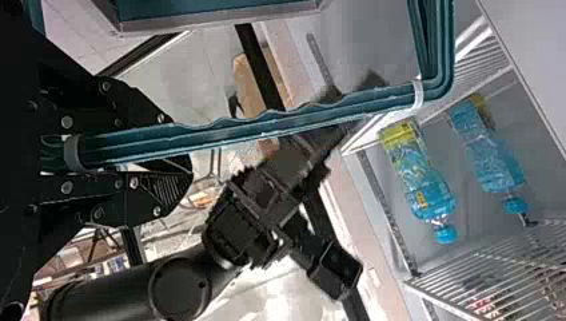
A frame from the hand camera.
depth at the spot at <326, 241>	332 millimetres
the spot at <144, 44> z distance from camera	804 millimetres
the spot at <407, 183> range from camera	480 millimetres
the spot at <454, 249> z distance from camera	601 millimetres
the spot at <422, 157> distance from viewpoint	464 millimetres
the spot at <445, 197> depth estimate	451 millimetres
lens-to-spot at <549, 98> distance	142 millimetres
